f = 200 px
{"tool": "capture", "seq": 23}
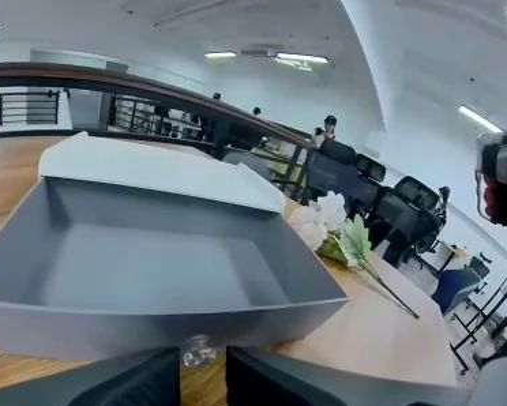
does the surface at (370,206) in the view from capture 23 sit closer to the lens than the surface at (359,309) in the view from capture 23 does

no

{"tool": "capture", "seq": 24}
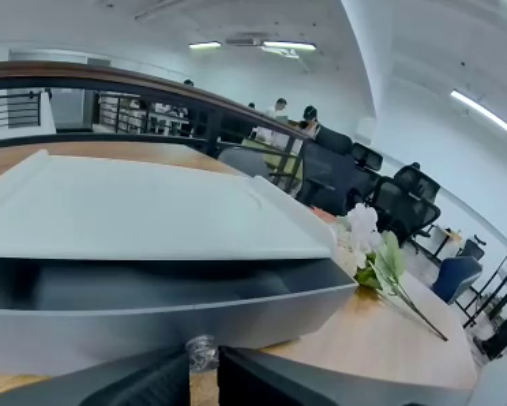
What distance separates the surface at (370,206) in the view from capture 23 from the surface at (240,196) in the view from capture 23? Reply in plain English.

Straight-line distance, the surface at (370,206) in the view from capture 23 to the surface at (240,196) in the view from capture 23: 2012 mm.

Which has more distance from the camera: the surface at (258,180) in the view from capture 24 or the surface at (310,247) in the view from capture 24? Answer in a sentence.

Of the pair the surface at (310,247) in the view from capture 24 and the surface at (258,180) in the view from capture 24, the one farther out is the surface at (258,180) in the view from capture 24.

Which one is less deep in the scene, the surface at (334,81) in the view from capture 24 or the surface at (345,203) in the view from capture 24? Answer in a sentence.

Out of the surface at (334,81) in the view from capture 24 and the surface at (345,203) in the view from capture 24, closest to the camera is the surface at (345,203) in the view from capture 24.

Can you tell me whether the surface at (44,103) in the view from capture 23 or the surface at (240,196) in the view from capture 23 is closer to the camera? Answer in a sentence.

Of the surface at (44,103) in the view from capture 23 and the surface at (240,196) in the view from capture 23, the camera is closer to the surface at (240,196) in the view from capture 23.

